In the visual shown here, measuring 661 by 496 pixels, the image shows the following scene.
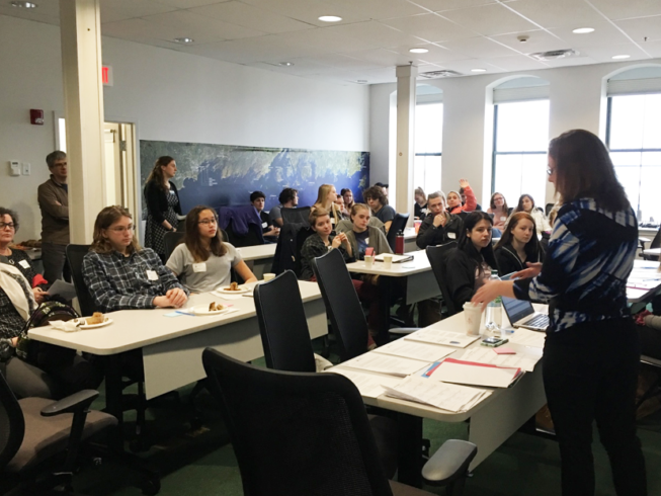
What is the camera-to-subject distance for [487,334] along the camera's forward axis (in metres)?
2.65

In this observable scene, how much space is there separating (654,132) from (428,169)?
12.1 feet

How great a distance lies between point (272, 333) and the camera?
6.71ft

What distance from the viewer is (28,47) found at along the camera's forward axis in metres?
5.94

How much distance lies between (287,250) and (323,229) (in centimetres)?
49

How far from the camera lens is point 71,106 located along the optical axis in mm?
4323

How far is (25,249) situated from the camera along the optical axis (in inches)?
224

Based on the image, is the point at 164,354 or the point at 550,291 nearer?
the point at 550,291

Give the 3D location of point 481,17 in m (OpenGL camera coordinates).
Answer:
(1.42, 2.17, -5.72)

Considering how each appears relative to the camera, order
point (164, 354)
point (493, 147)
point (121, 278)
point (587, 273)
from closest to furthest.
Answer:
point (587, 273), point (164, 354), point (121, 278), point (493, 147)

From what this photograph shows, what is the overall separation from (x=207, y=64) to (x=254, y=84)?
895 mm

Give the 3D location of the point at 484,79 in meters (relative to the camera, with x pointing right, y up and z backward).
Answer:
(2.43, 2.66, -9.60)

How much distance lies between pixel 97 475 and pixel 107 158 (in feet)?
16.9

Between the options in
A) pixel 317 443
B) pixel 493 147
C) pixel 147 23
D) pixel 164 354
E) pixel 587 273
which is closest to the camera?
pixel 317 443

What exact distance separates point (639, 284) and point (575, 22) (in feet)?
9.95

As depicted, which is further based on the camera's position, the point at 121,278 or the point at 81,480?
the point at 121,278

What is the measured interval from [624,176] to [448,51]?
3561mm

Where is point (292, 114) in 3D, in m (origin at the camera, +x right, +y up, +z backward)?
(-0.58, 2.02, -9.27)

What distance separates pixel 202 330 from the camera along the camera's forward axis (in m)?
2.93

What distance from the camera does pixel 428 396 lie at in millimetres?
1870

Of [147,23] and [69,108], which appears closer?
[69,108]

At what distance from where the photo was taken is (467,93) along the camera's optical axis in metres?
9.83

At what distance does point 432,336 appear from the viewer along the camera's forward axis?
2633mm
